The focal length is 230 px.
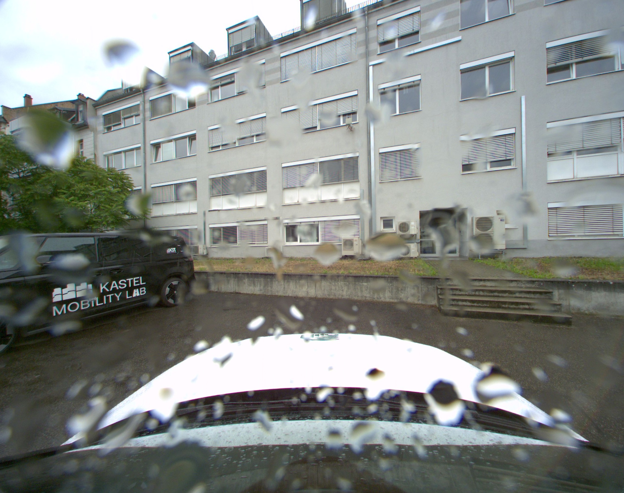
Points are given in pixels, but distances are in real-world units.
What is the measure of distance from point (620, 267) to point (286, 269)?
8763 millimetres

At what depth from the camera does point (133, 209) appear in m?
13.9

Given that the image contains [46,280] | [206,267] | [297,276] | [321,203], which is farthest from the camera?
[321,203]

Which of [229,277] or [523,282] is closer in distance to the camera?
[523,282]

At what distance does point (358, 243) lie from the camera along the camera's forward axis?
11.2 metres

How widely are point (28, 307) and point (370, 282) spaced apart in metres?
6.41

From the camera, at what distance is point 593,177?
861 cm

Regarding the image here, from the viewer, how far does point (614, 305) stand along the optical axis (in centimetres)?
448

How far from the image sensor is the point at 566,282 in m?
4.69

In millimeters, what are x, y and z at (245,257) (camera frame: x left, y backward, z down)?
(4158, -13731, 739)

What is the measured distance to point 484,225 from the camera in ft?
30.5

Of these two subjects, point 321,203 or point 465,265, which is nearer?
point 465,265

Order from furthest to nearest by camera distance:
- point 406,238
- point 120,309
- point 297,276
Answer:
point 406,238 → point 297,276 → point 120,309

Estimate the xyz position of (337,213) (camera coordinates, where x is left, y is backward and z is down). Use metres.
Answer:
(-1.06, -11.93, -1.61)

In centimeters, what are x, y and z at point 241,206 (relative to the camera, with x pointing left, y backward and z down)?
(455, -1412, -232)

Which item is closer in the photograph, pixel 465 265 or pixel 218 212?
pixel 465 265

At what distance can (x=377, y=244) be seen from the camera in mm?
11259

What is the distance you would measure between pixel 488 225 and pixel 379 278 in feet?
20.9

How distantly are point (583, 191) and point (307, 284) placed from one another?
10.9 metres

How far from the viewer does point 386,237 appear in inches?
438

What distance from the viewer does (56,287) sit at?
407cm

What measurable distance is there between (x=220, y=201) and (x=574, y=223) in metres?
17.0

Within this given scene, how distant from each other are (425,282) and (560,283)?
2506 mm
